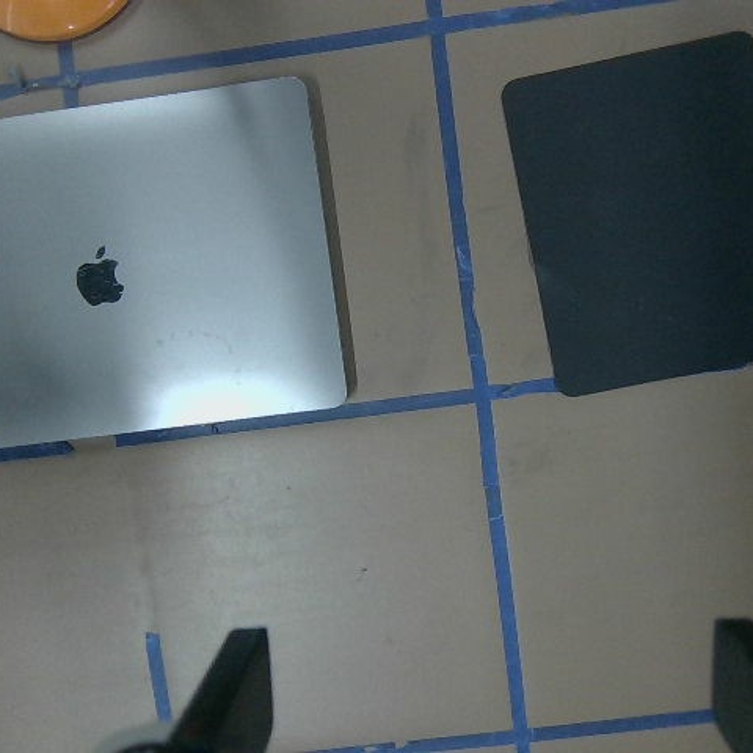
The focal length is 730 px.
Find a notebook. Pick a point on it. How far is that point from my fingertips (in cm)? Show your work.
Where the fingertips would meet: pixel (486, 639), depth ≈ 16.0 cm
Notebook: pixel (134, 267), depth ≈ 48.0 cm
Ahead = object depth - fingertip depth = 48.0 - 16.0 = 32.0 cm
Right of the fingertips ≈ -20.8 cm
Down from the fingertips ≈ -12.9 cm
Total distance = √(ahead² + right² + down²) = √(32.0² + (-20.8)² + (-12.9)²) = 40.3 cm
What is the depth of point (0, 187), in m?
0.478
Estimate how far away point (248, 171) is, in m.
0.473
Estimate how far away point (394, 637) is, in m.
0.502
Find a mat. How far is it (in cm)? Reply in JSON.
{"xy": [650, 212], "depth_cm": 47.0}
